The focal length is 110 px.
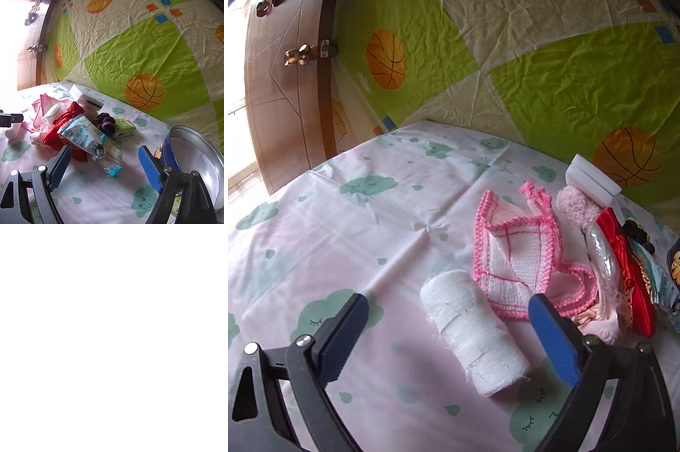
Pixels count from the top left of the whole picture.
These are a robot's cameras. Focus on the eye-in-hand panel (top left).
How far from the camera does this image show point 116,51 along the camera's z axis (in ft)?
1.17

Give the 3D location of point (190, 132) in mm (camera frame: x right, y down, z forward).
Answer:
(256, 59, 269)

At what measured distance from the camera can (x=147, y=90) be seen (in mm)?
357

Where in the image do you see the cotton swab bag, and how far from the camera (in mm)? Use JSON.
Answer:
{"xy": [93, 139], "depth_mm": 151}

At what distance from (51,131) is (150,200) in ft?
0.67

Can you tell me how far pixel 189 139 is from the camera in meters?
0.28

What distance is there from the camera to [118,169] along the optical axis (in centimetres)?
13.9

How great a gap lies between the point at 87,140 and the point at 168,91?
1.008ft

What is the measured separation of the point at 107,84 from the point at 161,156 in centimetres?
34.9

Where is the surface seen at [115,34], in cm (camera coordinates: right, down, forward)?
(1.8, -30.2, 33.1)

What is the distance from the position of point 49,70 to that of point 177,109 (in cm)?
85.0

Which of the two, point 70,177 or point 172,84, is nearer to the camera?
point 70,177

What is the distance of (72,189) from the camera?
118mm

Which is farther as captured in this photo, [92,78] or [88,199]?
[92,78]

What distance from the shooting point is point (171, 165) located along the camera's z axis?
0.448ft

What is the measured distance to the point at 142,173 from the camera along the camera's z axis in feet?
0.58

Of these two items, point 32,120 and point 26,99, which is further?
point 26,99

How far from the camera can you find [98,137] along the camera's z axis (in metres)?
0.16
